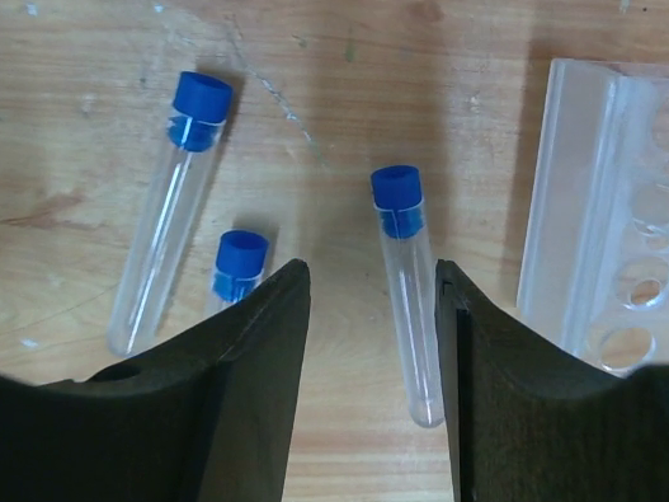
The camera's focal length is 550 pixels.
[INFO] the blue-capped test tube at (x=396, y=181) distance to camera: 0.14m
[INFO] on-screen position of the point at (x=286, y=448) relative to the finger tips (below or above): below
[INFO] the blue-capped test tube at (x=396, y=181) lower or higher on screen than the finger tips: higher
